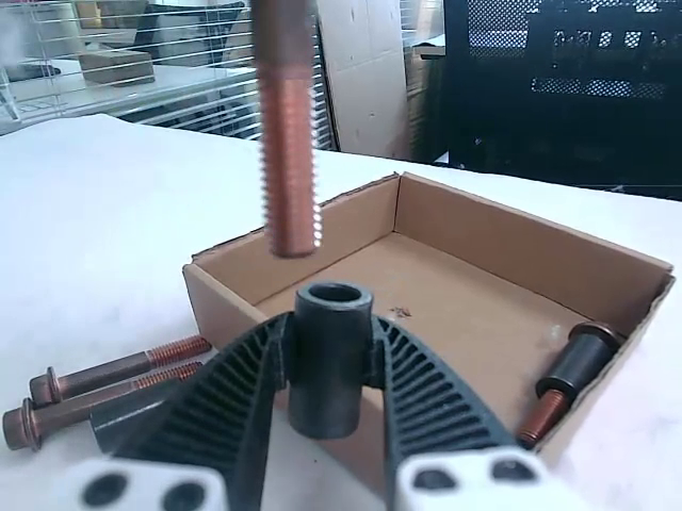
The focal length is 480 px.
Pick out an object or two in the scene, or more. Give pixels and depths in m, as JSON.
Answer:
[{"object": "cardboard box", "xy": [501, 228], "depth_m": 0.270}, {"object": "table", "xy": [96, 203], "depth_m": 0.379}, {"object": "dark sleeve", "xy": [333, 305], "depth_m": 0.111}]

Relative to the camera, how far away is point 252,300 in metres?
0.249

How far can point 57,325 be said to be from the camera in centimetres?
24.8

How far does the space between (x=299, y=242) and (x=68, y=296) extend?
24.5 centimetres

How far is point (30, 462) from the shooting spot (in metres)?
0.178

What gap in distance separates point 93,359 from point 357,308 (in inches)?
6.74

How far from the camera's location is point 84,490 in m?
0.065

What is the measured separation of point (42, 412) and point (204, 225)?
18.1 cm

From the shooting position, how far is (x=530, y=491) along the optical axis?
0.067 meters

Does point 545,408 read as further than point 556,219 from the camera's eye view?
No

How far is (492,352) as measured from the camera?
224 millimetres

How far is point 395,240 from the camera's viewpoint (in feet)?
1.023

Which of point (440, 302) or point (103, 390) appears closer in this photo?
point (103, 390)

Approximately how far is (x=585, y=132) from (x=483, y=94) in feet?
0.542

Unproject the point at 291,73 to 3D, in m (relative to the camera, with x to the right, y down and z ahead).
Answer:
(-0.009, -0.026, 0.070)

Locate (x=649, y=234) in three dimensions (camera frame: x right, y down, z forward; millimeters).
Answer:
(199, -14, 321)

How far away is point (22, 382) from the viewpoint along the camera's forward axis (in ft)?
0.698

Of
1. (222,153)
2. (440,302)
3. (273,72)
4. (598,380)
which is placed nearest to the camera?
(273,72)
